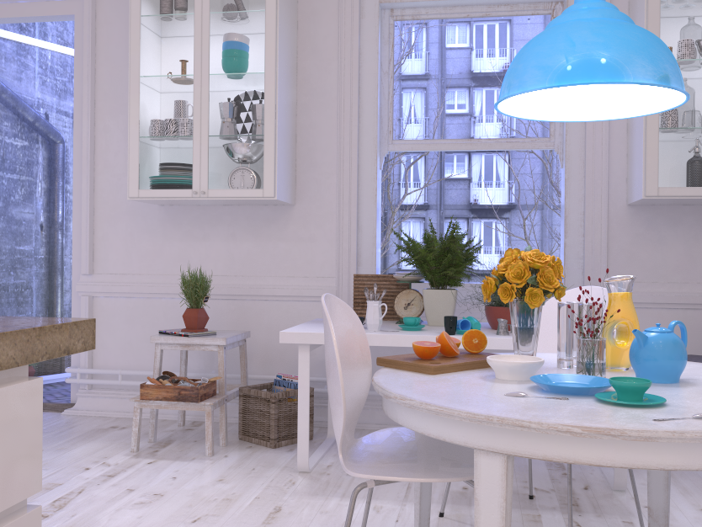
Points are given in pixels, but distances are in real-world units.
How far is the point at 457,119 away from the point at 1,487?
365 centimetres

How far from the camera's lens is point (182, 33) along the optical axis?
12.9ft

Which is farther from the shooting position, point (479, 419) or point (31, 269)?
point (31, 269)

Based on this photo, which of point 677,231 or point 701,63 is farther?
point 677,231

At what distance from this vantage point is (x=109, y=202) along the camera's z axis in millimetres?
4422

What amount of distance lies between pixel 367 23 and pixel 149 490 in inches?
107

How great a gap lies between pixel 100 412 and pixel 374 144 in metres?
2.22

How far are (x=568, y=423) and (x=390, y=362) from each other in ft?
2.49

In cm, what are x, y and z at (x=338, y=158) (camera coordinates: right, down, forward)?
(-7, -59, 417)

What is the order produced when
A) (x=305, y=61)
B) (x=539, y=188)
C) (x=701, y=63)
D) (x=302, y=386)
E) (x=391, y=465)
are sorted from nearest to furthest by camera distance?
(x=391, y=465) → (x=302, y=386) → (x=701, y=63) → (x=305, y=61) → (x=539, y=188)

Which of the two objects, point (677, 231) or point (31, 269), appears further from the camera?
point (31, 269)

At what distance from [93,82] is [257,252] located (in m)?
1.42

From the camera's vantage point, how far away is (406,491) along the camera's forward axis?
9.87 feet

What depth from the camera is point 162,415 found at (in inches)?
169

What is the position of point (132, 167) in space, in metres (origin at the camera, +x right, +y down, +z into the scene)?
(-1.16, -0.51, 3.98)

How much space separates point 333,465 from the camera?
3366 millimetres

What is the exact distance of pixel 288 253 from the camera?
4.24 metres

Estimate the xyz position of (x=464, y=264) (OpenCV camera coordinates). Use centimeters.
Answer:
(52, 1, 345)

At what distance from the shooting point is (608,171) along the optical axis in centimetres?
393

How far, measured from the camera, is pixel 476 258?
11.5 ft

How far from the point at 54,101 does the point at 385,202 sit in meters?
3.32

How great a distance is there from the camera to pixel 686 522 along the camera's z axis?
267 centimetres

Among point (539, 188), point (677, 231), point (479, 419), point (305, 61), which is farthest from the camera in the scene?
point (539, 188)
